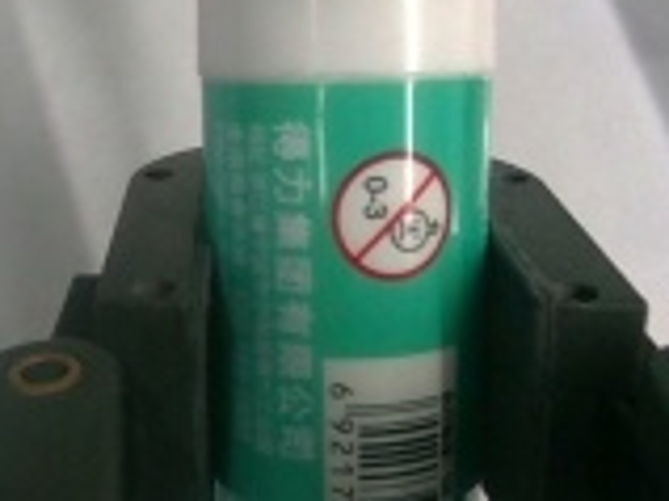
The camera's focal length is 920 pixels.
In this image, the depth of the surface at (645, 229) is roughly 0.20 metres.
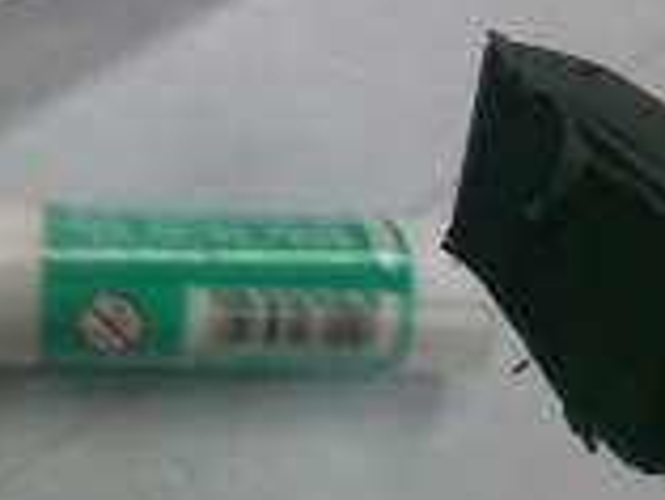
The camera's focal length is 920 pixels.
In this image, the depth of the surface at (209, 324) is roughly 0.14 metres.
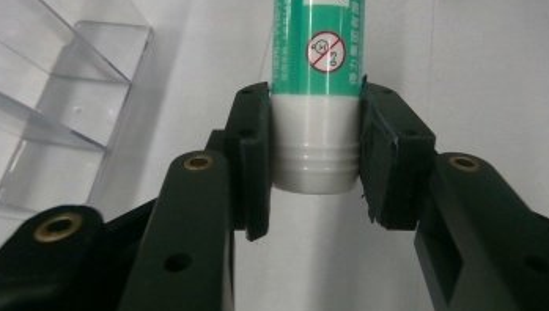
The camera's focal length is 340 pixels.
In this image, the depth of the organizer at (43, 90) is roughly 0.22 metres.
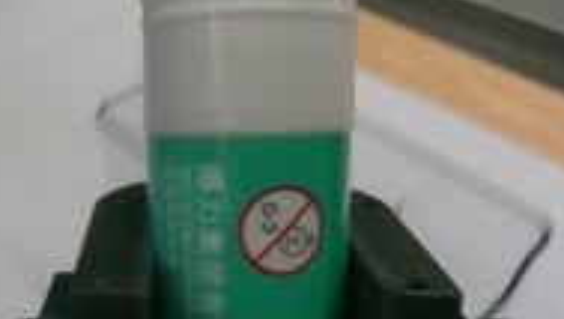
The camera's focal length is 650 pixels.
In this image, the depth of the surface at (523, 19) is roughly 1.86 metres.
